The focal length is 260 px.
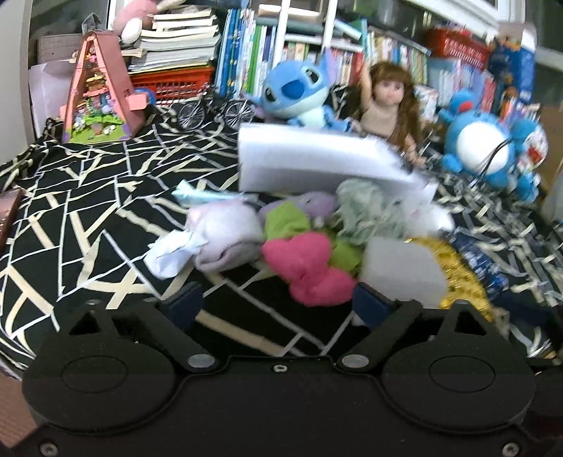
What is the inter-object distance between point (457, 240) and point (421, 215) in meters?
0.058

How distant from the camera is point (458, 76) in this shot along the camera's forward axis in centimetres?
57.0

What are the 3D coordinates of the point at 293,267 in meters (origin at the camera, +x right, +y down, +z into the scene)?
(0.009, 0.030, 0.168)

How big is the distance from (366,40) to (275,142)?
0.413 meters

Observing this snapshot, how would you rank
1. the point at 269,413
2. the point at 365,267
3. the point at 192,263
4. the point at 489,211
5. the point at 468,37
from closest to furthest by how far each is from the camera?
the point at 269,413 < the point at 365,267 < the point at 192,263 < the point at 489,211 < the point at 468,37

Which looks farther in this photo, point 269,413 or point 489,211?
point 489,211

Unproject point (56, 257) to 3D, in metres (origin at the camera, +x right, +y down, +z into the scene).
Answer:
(-0.219, 0.035, 0.187)

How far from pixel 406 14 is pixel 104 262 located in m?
1.131

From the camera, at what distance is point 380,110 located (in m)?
0.544

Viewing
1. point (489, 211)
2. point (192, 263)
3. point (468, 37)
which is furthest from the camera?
point (468, 37)

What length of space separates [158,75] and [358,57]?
496mm

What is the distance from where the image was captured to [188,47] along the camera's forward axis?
479mm

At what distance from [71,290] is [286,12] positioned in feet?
2.194

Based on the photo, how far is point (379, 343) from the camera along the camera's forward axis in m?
0.064

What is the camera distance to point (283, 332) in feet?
0.577

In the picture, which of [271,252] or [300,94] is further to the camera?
[300,94]

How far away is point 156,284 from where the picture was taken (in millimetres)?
193

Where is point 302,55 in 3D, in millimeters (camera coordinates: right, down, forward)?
(57, -422, 569)

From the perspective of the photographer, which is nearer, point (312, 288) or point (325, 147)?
point (312, 288)

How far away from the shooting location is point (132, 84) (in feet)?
1.679

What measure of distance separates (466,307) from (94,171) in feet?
1.507

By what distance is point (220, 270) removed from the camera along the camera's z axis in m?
0.205

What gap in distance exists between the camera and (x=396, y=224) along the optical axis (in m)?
0.254
